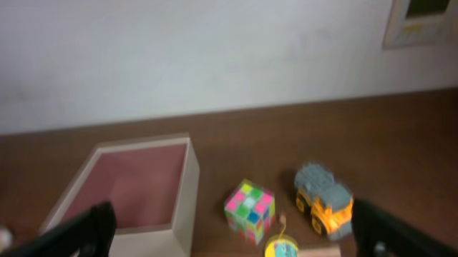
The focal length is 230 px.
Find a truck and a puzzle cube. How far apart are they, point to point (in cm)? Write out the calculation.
Truck: pixel (323, 196), depth ≈ 32.8 cm
Puzzle cube: pixel (250, 203), depth ≈ 34.8 cm
Offset across the image ≈ 10.3 cm
Depth offset = 34.8 − 32.8 = 2.0 cm
Straight-line distance = √(offset across the image² + depth offset²) = √(10.3² + 2.0²) = 10.5 cm
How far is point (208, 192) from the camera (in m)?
0.45
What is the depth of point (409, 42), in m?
0.53
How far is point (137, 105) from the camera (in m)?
0.67
